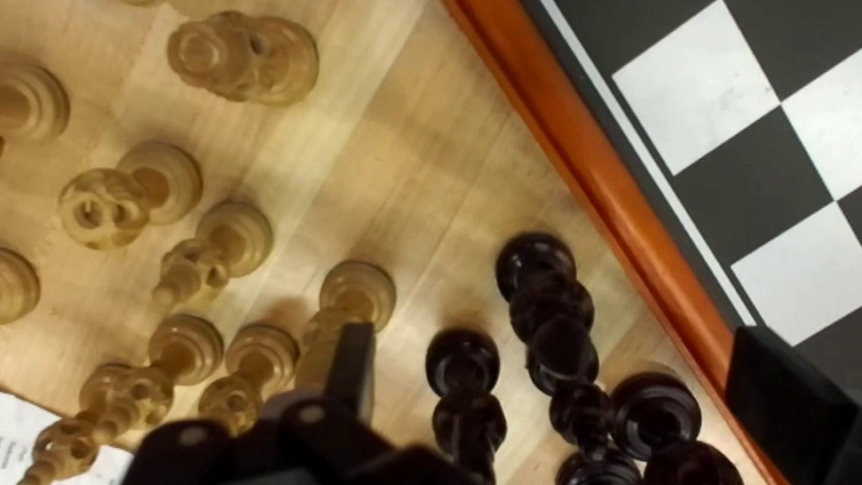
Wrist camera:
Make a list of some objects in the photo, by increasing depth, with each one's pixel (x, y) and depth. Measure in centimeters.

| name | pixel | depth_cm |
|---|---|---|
| light wooden chess piece | [233, 55] | 16.6 |
| black chess piece | [551, 313] | 19.0 |
| light wooden chess piece | [154, 182] | 23.2 |
| light wooden chess piece | [232, 240] | 23.6 |
| light wooden chess piece | [352, 291] | 24.3 |
| light wooden chess piece | [260, 361] | 25.3 |
| light wooden chess piece | [185, 350] | 25.5 |
| black chess piece | [650, 412] | 25.5 |

